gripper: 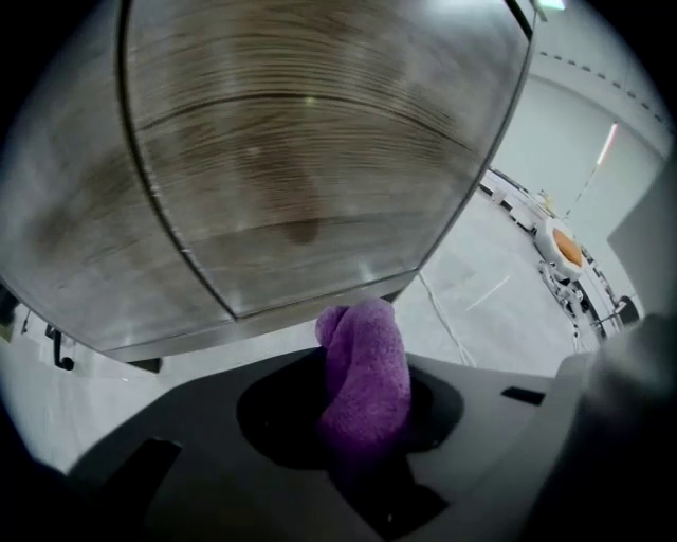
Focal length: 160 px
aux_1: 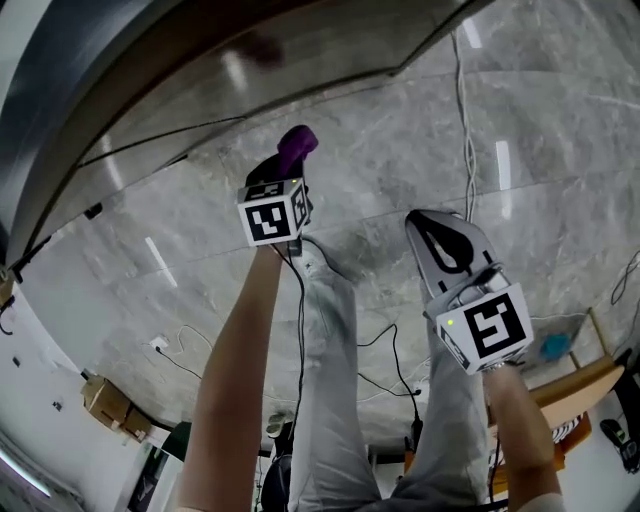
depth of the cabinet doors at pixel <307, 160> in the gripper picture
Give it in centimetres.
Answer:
10.3 centimetres.
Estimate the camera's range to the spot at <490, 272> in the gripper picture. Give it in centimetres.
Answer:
73.5 centimetres.
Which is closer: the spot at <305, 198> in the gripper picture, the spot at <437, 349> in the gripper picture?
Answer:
The spot at <305, 198> in the gripper picture.
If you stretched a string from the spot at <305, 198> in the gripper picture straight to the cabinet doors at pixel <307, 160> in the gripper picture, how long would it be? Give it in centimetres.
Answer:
3.2 centimetres.
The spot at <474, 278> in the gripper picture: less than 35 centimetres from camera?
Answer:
No.
